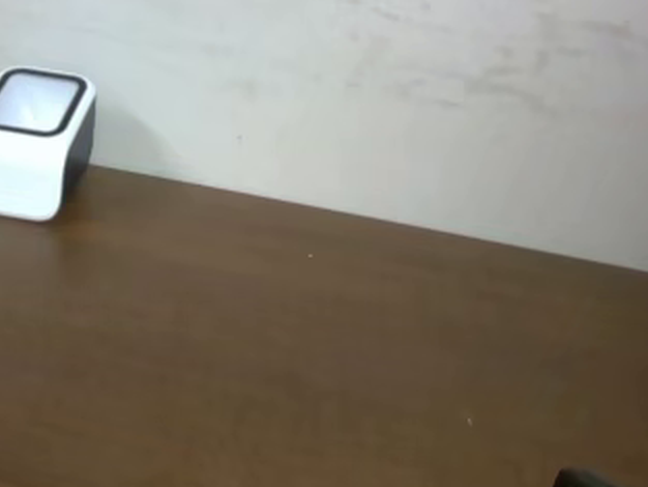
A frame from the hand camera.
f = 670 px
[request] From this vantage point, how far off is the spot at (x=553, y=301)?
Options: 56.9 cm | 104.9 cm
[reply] 56.9 cm
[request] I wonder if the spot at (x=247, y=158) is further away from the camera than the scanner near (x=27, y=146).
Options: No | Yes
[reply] Yes
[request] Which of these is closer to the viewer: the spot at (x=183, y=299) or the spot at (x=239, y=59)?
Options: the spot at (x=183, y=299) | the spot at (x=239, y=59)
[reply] the spot at (x=183, y=299)
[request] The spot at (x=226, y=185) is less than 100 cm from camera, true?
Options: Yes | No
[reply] Yes
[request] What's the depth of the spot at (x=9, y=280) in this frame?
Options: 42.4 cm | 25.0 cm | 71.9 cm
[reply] 42.4 cm
